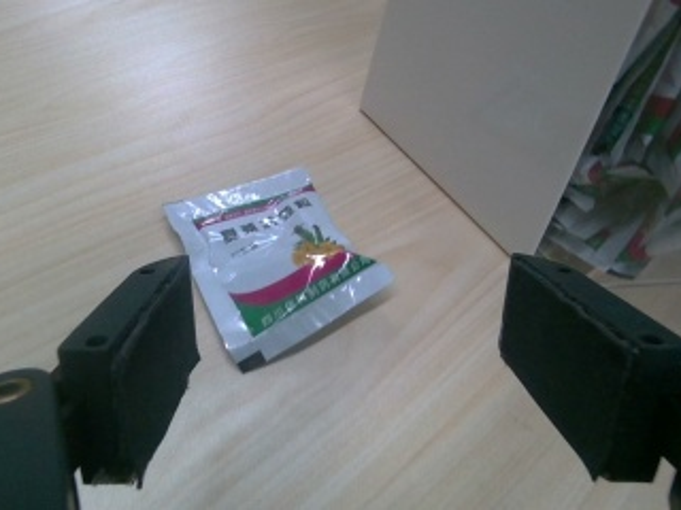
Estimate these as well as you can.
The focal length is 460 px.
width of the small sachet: 6 centimetres.
